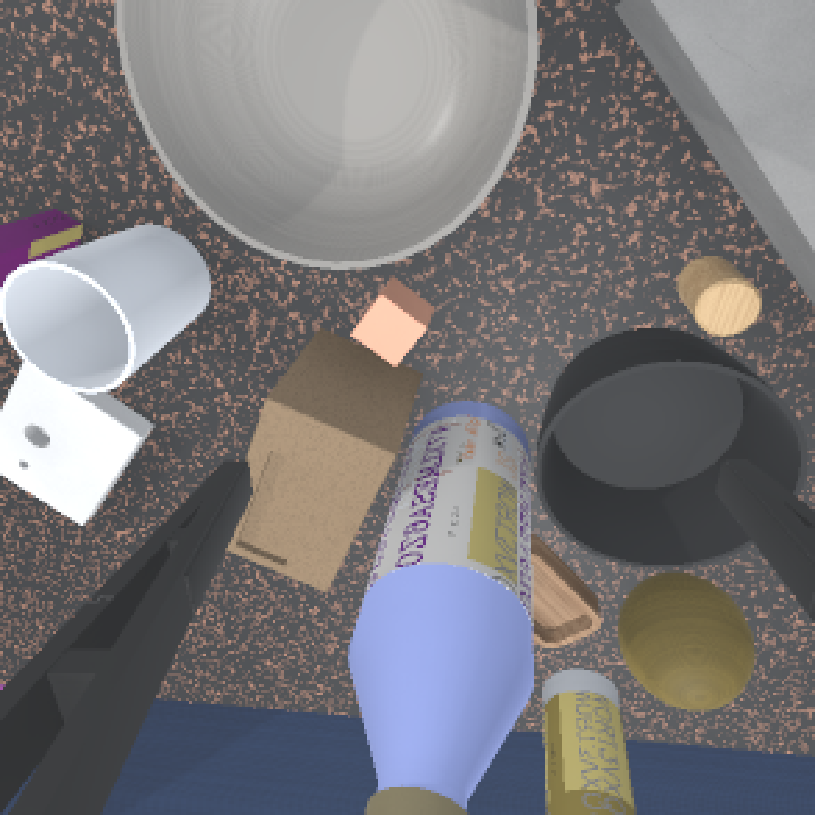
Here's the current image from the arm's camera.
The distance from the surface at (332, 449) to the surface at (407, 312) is 68 mm.
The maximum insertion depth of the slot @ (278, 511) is 4 mm.
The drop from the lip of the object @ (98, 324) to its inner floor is 66 mm.
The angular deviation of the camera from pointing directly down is 33 deg.
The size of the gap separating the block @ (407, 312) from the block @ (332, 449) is 11 mm.
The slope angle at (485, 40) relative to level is 47 deg.
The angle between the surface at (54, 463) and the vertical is 90 deg.
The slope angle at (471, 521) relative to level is 90 deg.
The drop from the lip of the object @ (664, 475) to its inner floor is 47 mm.
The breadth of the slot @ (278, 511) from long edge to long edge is 25 mm.
